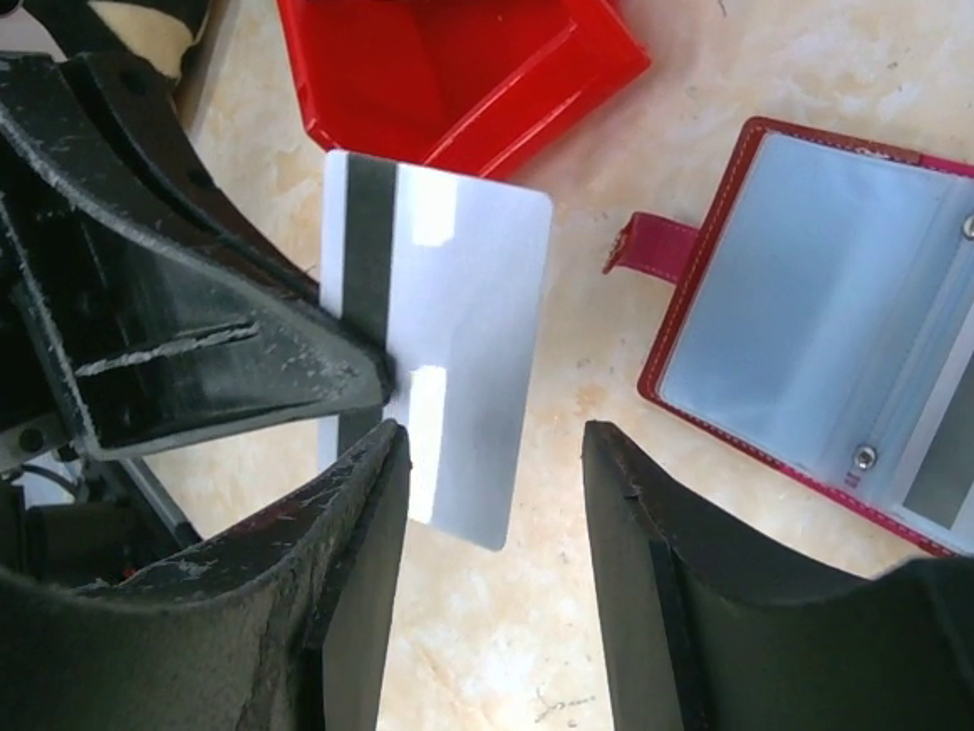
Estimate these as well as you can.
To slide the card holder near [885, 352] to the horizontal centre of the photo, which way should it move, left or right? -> left
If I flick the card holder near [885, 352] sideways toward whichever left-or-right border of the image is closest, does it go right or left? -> right
